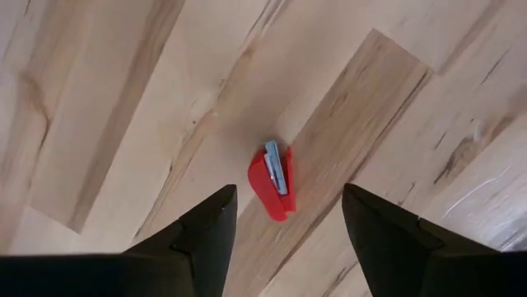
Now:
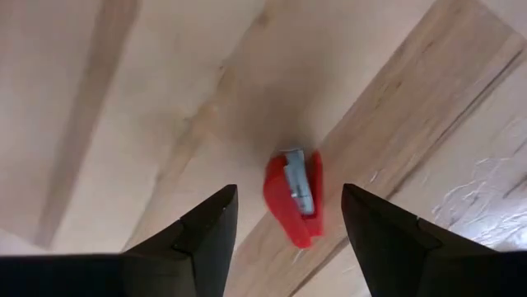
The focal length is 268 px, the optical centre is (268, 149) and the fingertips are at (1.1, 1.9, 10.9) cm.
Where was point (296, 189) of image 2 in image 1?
[273, 172]
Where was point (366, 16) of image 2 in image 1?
[319, 49]
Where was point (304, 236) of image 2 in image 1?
[280, 211]
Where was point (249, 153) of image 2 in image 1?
[240, 147]
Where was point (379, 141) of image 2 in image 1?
[336, 138]
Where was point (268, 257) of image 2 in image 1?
[254, 238]
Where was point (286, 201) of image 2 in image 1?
[265, 183]
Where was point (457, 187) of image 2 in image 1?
[398, 176]
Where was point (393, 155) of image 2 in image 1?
[347, 149]
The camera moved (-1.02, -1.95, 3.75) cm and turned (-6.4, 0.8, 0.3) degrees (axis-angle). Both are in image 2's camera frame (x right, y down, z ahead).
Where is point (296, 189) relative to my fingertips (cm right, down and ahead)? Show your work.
In image 1: (273, 172)
Lens distortion: small
Without the rotation = (273, 172) rotated by (6.4, -0.8, -0.3) degrees = (269, 142)
Shift in y = 142 − 189 = -47 px
Pixels from centre = 142 − 149 = -7 px
Depth = (focal length × move down − pixels from centre × move ahead) ÷ shift = (268 × (-1.95) − (-7) × 3.75) ÷ (-47) = (-522.6 − (-26.25)) ÷ (-47) = -496.35 ÷ (-47) = 10.6 cm
Right of the camera = (x − centre x) × depth ÷ focal length = (296 − 268) × 10.6 ÷ 268 = 1.1 cm
Down from the camera = (y − centre y) × depth ÷ focal length = (189 − 149) × 10.6 ÷ 268 = 1.6 cm
Offset = (right, down, depth) − fingertips = (1.1, 1.6, 10.6) − (1.1, 1.9, 10.9) = (0.0, -0.3, -0.3) cm
Between the fingers? yes
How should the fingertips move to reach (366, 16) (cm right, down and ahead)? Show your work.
In image 1: (319, 49)
Lens distortion: small
Without the rotation = (319, 49) rotated by (6.4, -0.8, -0.3) degrees = (317, 13)
Shift in x = 317 − 366 = -49 px
Pixels from centre = 317 − 268 = 49 px
Depth = (focal length × move right − pixels from centre × move ahead) ÷ shift = (268 × (-1.02) − 49 × 3.75) ÷ (-49) = (-273.36 − 183.75) ÷ (-49) = -457.11 ÷ (-49) = 9.3 cm
Right of the camera = (x − centre x) × depth ÷ focal length = (366 − 268) × 9.3 ÷ 268 = 3.4 cm
Down from the camera = (y − centre y) × depth ÷ focal length = (16 − 149) × 9.3 ÷ 268 = -4.6 cm
Offset = (right, down, depth) − fingertips = (3.4, -4.6, 9.3) − (1.1, 1.9, 10.9) = (2.3, -6.5, -1.6) cm
Between the fingers? no
